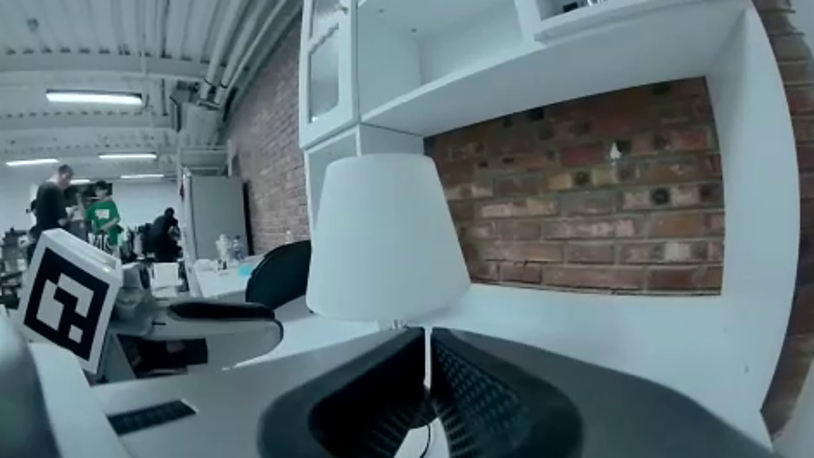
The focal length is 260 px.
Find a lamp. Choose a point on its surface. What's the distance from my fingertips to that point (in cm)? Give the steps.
Where the fingertips would meet: at (415, 327), depth ≈ 10.7 cm
Lamp: at (386, 251), depth ≈ 25.6 cm
Forward = object depth − fingertip depth = 25.6 − 10.7 = 14.9 cm
Right of the fingertips ≈ -3.9 cm
Down from the fingertips ≈ -0.6 cm
Distance = √(forward² + right² + down²) = √(14.9² + (-3.9)² + (-0.6)²) = 15.4 cm
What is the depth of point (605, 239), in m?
0.527
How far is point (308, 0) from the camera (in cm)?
70.8
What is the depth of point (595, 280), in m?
0.543
